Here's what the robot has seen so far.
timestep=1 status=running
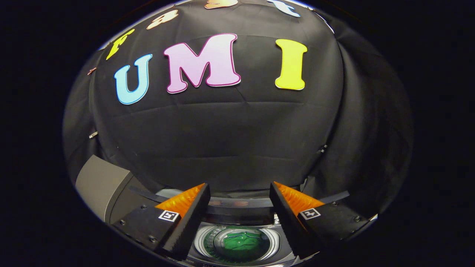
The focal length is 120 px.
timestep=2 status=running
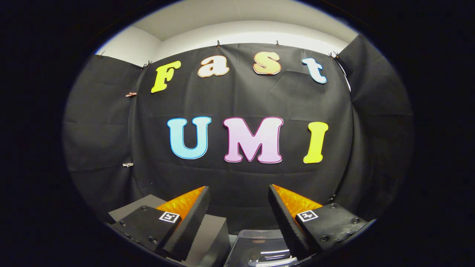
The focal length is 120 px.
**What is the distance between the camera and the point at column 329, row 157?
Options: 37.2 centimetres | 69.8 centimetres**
69.8 centimetres

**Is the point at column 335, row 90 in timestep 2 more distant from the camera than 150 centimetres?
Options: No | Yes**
No

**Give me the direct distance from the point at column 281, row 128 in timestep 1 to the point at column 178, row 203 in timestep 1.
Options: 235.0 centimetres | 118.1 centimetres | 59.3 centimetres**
59.3 centimetres

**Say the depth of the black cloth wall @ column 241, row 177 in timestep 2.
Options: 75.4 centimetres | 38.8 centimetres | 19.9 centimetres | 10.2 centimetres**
75.4 centimetres

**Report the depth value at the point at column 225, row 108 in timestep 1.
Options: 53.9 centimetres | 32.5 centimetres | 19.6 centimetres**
53.9 centimetres

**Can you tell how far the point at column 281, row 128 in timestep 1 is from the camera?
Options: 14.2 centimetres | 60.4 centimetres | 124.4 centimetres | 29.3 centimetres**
60.4 centimetres

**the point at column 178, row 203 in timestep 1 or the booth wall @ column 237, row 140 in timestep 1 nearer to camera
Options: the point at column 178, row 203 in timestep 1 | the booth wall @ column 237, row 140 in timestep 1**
the point at column 178, row 203 in timestep 1

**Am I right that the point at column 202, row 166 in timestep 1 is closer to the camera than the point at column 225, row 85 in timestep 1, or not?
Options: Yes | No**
No

